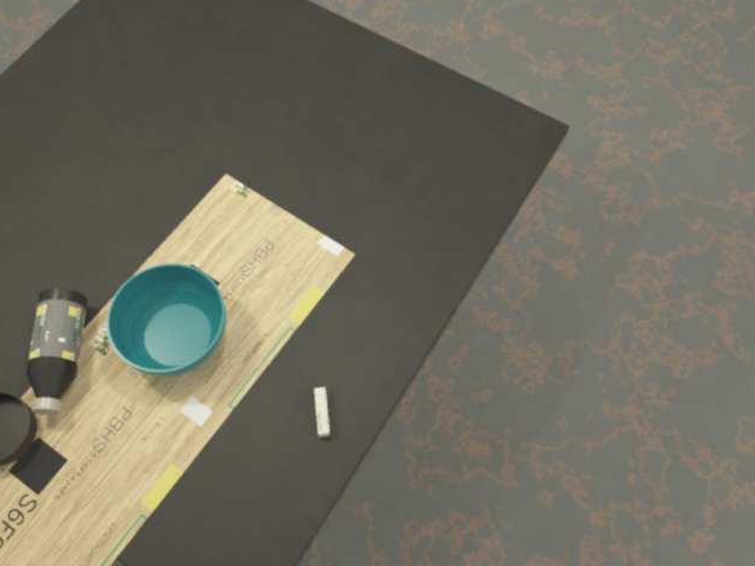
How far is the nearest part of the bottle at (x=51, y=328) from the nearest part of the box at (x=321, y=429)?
288 millimetres
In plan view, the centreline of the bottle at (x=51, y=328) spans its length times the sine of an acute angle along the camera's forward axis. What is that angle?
88°
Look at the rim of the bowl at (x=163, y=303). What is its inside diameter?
135 millimetres
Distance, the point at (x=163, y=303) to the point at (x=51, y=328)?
136 millimetres
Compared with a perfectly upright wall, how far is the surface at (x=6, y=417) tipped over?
90°
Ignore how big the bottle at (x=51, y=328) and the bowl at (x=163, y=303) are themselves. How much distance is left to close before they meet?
46 millimetres
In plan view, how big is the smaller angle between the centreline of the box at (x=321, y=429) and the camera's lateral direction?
83°
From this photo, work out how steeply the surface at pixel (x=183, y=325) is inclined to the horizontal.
0°
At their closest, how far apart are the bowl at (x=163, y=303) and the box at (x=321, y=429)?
126 millimetres
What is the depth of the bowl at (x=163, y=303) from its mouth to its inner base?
62 millimetres
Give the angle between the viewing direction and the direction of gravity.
25°
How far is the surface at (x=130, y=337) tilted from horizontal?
57°
